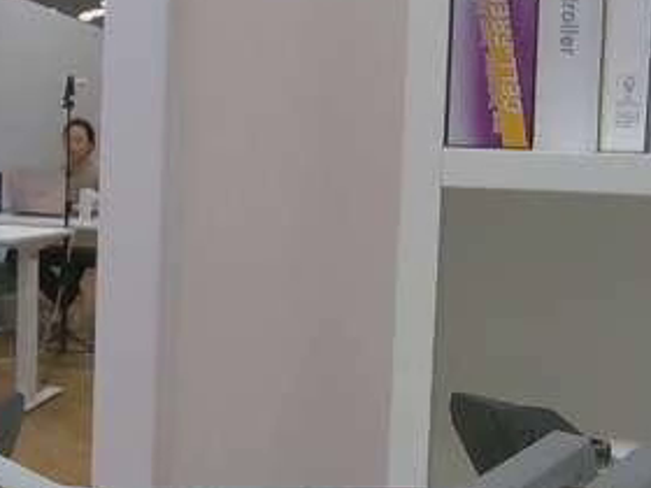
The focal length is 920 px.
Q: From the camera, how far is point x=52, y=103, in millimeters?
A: 6072 millimeters
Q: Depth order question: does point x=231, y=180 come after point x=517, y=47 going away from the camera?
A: yes
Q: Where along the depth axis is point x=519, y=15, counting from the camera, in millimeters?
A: 479 millimeters
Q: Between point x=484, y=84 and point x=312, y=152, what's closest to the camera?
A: point x=484, y=84
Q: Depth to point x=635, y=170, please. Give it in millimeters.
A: 420 millimeters
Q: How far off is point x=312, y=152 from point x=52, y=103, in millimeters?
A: 5771 millimeters
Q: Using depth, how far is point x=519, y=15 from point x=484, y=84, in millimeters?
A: 39 millimeters
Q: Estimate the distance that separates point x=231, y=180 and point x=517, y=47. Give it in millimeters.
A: 282 millimeters
